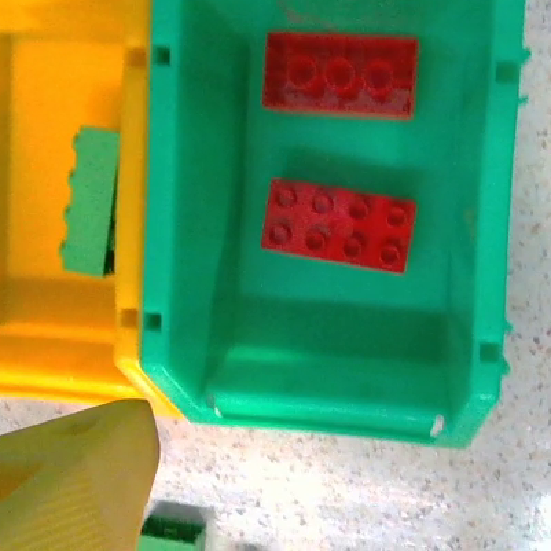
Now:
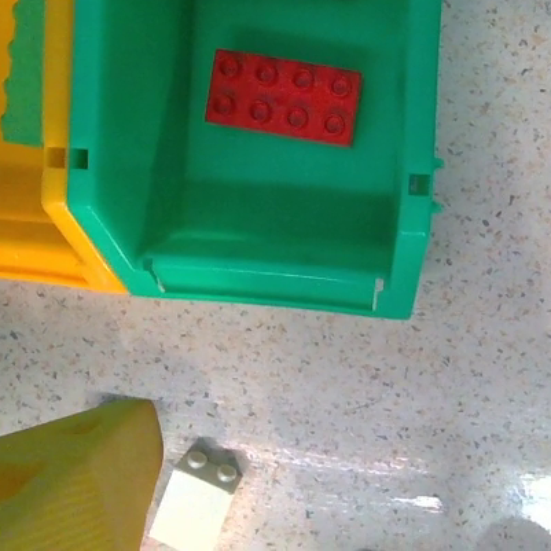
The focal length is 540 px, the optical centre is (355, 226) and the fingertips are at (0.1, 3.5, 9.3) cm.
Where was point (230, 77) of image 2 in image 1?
[285, 207]
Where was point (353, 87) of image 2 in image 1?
[408, 216]
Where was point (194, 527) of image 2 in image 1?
out of view
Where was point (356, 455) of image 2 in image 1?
out of view
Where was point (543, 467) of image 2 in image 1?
out of view
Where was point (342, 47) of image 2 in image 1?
[396, 168]
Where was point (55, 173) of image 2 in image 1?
[128, 333]
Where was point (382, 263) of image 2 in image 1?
[440, 393]
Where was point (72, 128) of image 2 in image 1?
[145, 291]
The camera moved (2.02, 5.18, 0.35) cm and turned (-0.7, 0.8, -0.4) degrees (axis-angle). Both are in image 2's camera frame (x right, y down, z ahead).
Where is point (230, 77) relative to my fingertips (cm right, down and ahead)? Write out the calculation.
In image 1: (285, 207)
Lens distortion: small
Corrected for the turn = (285, 207) rotated by (0.7, -0.8, 0.4) degrees = (277, 200)
Shift in y = 200 − 77 = 123 px
Pixels from centre = 200 − 226 = -26 px
Depth = (focal length × move down − pixels from centre × move ahead) / shift = (540 × 5.18 − (-26) × 0.35) / 123 = (2797.2 − (-9.1)) / 123 = 2806.3 / 123 = 22.8 cm
Right of the camera = (x − centre x) × depth / focal length = (230 − 355) × 22.8 / 540 = -5.3 cm
Down from the camera = (y − centre y) × depth / focal length = (77 − 226) × 22.8 / 540 = -6.3 cm
From the fingertips = (right, down, depth) − fingertips = (-5.3, -6.3, 22.8) − (0.1, 3.5, 9.3) = (-5.4, -9.8, 13.5) cm
Between the fingers? no
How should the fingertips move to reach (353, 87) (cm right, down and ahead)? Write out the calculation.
In image 1: (408, 216)
Lens distortion: small
Corrected for the turn = (408, 216) rotated by (0.7, -0.8, 0.4) degrees = (401, 210)
Shift in y = 210 − 87 = 123 px
Pixels from centre = 210 − 226 = -16 px
Depth = (focal length × move down − pixels from centre × move ahead) / shift = (540 × 5.18 − (-16) × 0.35) / 123 = (2797.2 − (-5.6)) / 123 = 2802.8 / 123 = 22.8 cm
Right of the camera = (x − centre x) × depth / focal length = (353 − 355) × 22.8 / 540 = -0.1 cm
Down from the camera = (y − centre y) × depth / focal length = (87 − 226) × 22.8 / 540 = -5.9 cm
From the fingertips = (right, down, depth) − fingertips = (-0.1, -5.9, 22.8) − (0.1, 3.5, 9.3) = (-0.2, -9.4, 13.5) cm
Between the fingers? no
